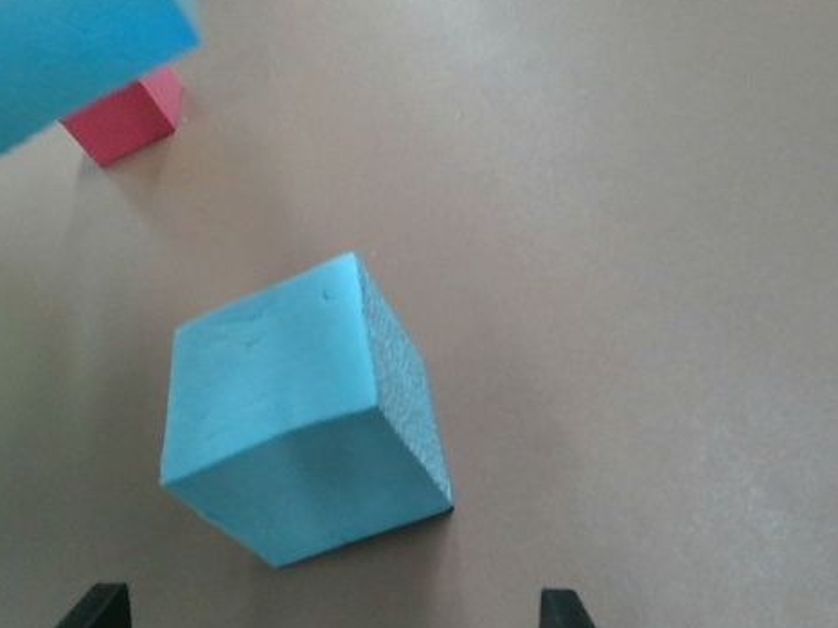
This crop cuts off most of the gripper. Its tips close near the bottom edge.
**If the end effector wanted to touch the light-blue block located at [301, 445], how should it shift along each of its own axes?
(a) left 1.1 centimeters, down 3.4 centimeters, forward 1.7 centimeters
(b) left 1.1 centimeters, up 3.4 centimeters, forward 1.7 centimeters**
b

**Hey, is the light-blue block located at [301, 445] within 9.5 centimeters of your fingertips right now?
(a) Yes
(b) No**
a

